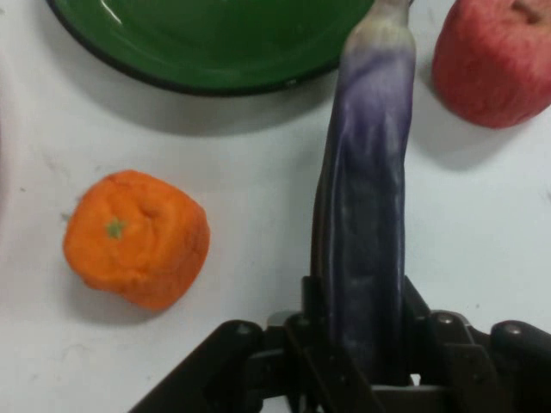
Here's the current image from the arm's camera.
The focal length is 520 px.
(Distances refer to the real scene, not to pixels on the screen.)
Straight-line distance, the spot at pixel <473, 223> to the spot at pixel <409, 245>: 3.4 cm.
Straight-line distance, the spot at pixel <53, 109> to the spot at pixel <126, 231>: 11.0 cm.
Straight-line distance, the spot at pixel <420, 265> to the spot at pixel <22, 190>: 20.9 cm.
